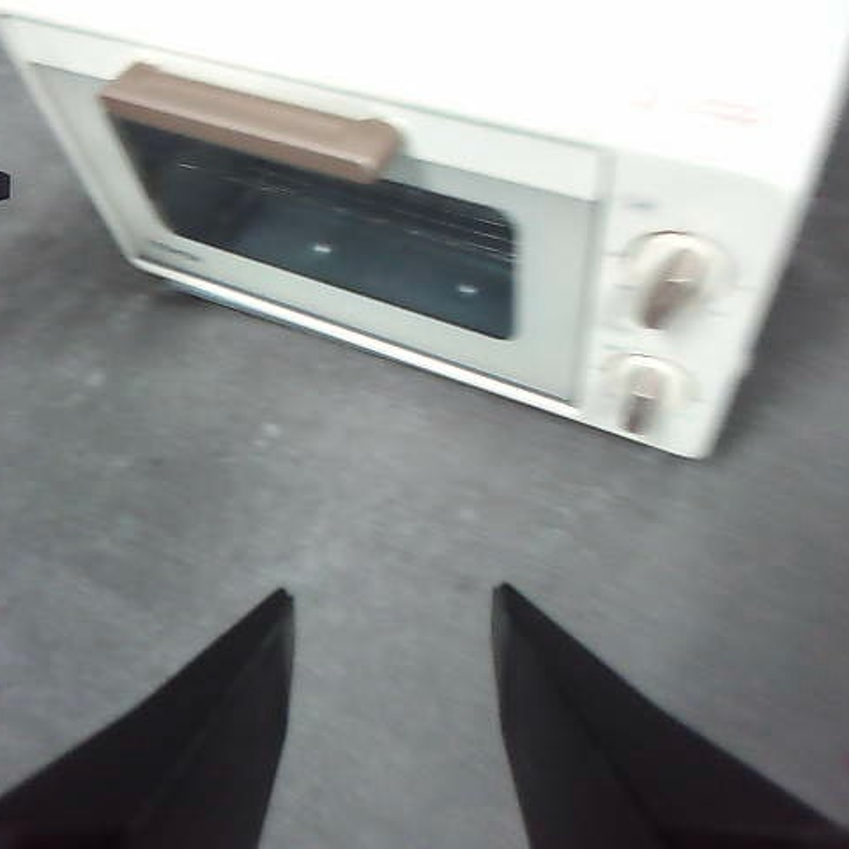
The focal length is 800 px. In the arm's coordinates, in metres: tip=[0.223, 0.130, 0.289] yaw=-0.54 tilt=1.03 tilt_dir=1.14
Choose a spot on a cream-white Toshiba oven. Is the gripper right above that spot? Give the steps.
Cream-white Toshiba oven: at (535, 202)
Going straight down, the gripper lands: below the picture
Error right in the picture ≈ 0.042 m
Error up in the picture ≈ 0.208 m
Picture right, in the arm's axes = (cos(yaw), sin(yaw)) = (cos(-0.54), sin(-0.54)) = (0.858, -0.514)
Picture up, in the arm's axes = (-sin(yaw), cos(yaw)) = (0.514, 0.858)
Move = error right × picture right + error up × picture up = 0.042 × (0.858, -0.514) + 0.208 × (0.514, 0.858) = (0.143, 0.157) m
New position = tip + move = (0.223, 0.130) + (0.143, 0.157) = (0.366, 0.287) m
Length of the move = √(0.143² + 0.157²) = 0.212 m
Lined up (within 0.02 m)? 0.212 ≥ 0.02, so no
